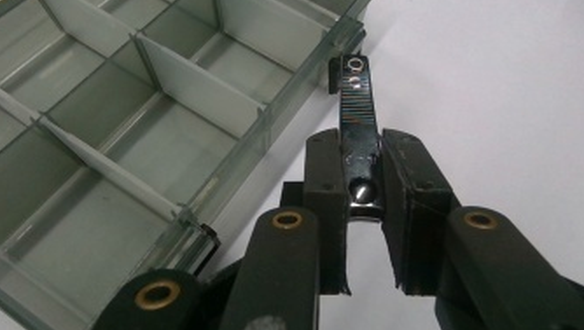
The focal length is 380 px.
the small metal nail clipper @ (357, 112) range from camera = 12 centimeters
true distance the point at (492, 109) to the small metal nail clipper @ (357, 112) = 12 centimeters
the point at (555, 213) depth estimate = 18 centimeters
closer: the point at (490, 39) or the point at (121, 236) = the point at (121, 236)
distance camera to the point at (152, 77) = 18 centimeters
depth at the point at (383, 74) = 21 centimeters
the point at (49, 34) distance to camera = 20 centimeters
